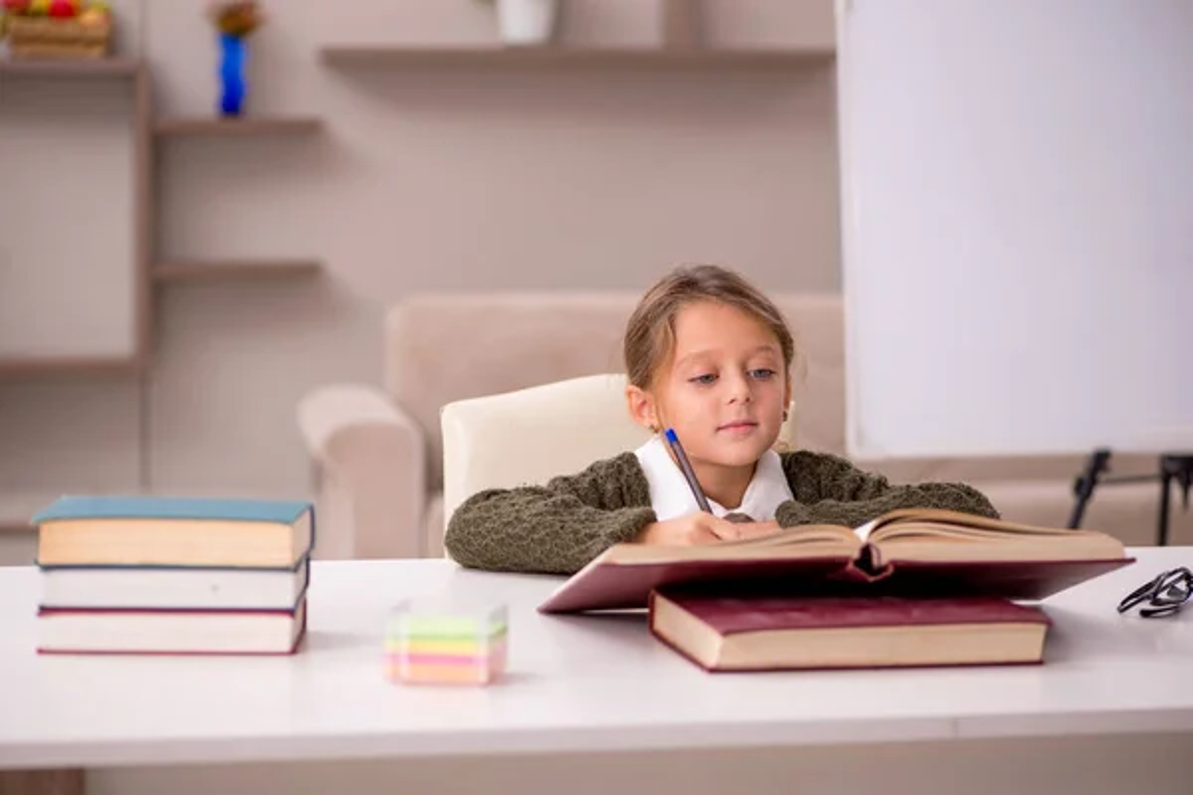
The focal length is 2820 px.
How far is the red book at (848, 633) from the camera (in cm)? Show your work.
Opposite edges: (652, 631), (1046, 638)
Physical size ≈ 29.4 cm
Size in the image = √((1046 - 652)² + (638 - 631)²) = 394 px
Distance from the camera = focal length × physical size / size in the image = 2820 × 29.4 / 394 = 210.4 cm
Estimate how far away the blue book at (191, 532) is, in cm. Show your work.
Opposite edges: (36, 530), (314, 534)
Physical size ≈ 20.8 cm
Size in the image = √((314 - 36)² + (534 - 530)²) = 278 px
Distance from the camera = focal length × physical size / size in the image = 2820 × 20.8 / 278 = 211.0 cm
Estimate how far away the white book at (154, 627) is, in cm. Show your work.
Opposite edges: (35, 637), (305, 627)
Physical size ≈ 20.4 cm
Size in the image = √((305 - 35)² + (637 - 627)²) = 270 px
Distance from the camera = focal length × physical size / size in the image = 2820 × 20.4 / 270 = 213.1 cm
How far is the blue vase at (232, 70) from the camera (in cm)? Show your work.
Opposite edges: (232, 34), (232, 116)
Physical size ≈ 21.6 cm
Size in the image = 116 - 34 = 82 px
Distance from the camera = focal length × physical size / size in the image = 2820 × 21.6 / 82 = 742.8 cm
